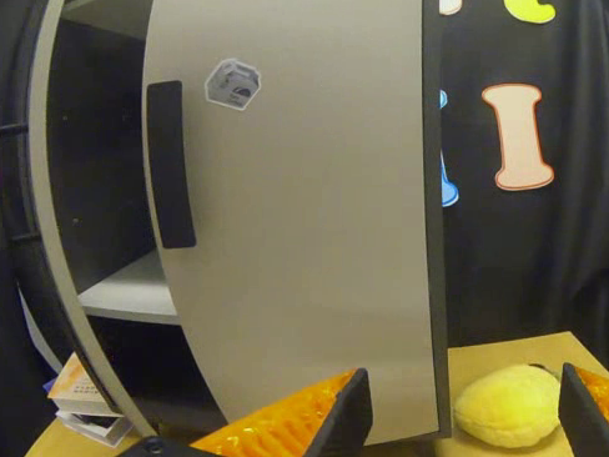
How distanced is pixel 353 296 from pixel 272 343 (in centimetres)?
10.0

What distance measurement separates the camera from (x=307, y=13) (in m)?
0.29

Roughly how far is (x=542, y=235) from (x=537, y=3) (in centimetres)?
78.9

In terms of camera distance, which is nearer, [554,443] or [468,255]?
[554,443]

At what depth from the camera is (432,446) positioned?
542 millimetres

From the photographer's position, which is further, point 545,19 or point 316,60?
point 545,19

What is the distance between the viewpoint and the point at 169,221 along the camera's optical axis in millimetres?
306

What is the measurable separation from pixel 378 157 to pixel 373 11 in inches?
5.79

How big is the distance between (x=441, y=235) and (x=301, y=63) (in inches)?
8.56

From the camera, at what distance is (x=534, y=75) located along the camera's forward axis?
0.85 meters

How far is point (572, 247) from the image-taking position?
86.4 centimetres

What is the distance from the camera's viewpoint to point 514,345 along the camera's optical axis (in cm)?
80.2

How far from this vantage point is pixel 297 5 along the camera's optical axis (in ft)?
0.95

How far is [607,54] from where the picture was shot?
78.2 cm

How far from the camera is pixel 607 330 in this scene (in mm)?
809

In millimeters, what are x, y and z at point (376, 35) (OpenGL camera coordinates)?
(48, 185, -298)

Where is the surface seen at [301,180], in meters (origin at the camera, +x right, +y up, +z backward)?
(-0.004, 0.045, -0.336)

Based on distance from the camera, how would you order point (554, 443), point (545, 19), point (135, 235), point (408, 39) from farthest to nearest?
point (545, 19) → point (135, 235) → point (554, 443) → point (408, 39)

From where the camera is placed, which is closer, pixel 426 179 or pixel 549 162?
pixel 426 179

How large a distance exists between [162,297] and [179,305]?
13.9 centimetres

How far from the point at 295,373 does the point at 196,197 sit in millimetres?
219

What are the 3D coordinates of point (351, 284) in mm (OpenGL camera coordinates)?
(42, -58, -366)

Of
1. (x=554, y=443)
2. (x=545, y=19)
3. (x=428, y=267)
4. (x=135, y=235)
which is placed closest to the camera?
(x=428, y=267)
